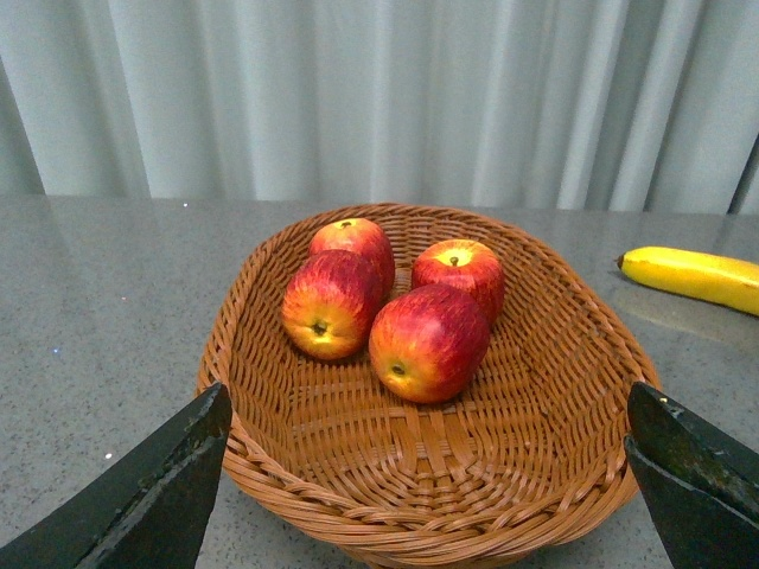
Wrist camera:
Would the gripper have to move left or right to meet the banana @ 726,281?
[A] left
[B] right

[B] right

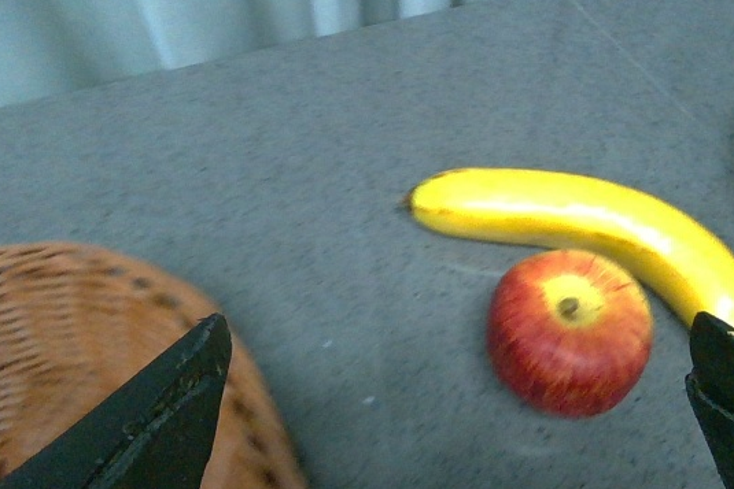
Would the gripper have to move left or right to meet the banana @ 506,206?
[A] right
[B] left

[A] right

